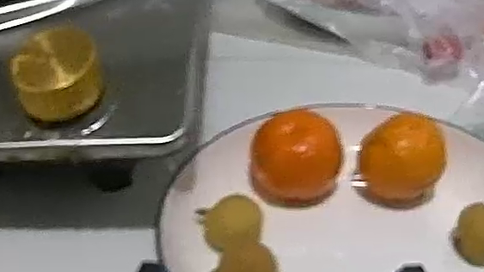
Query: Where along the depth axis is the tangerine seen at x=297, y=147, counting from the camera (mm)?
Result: 240 mm
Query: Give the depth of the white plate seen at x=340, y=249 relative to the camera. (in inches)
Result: 9.3 in
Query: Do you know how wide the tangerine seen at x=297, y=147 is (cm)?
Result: 4.3 cm
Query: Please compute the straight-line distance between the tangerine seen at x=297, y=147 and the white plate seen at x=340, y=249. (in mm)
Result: 50 mm
